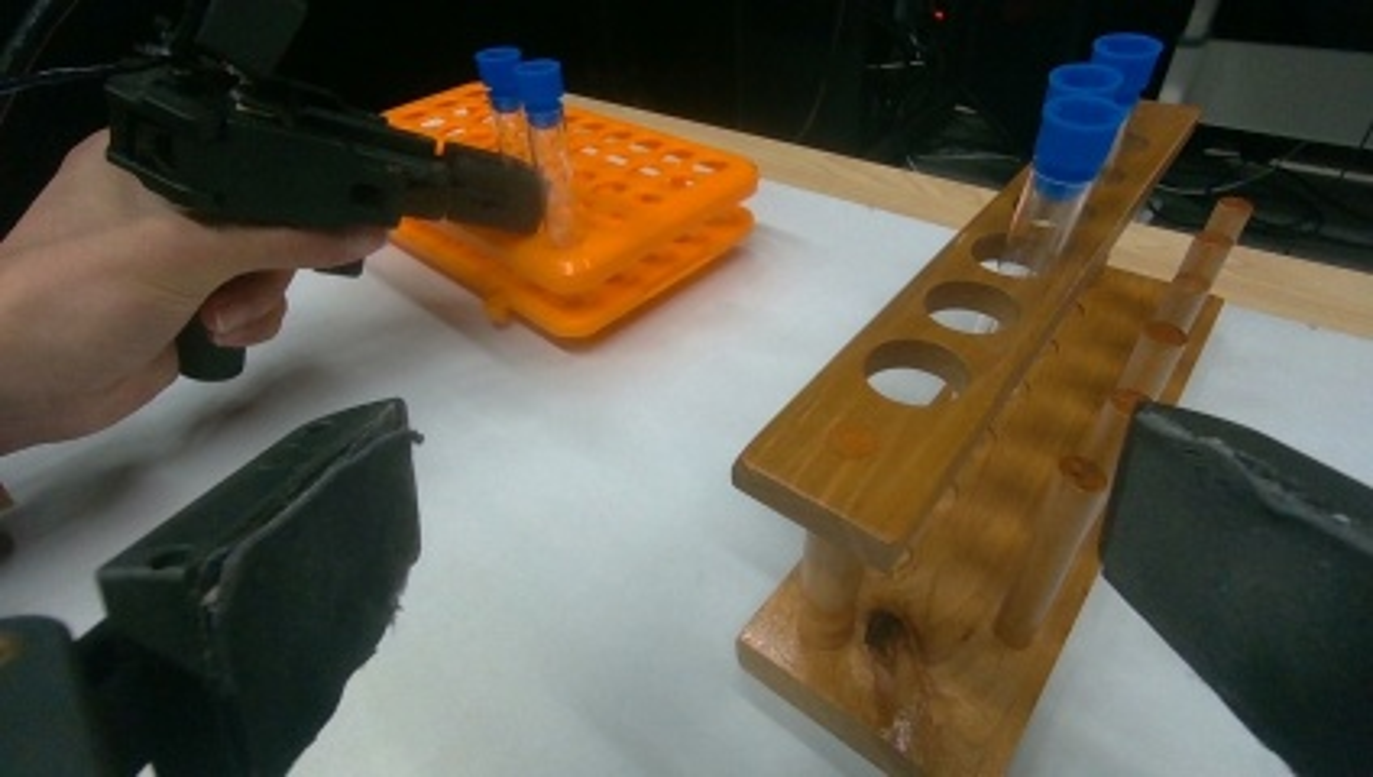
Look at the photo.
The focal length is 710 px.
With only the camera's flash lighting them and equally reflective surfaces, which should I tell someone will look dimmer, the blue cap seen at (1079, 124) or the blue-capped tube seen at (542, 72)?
the blue-capped tube
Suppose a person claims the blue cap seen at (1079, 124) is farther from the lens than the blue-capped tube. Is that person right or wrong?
wrong
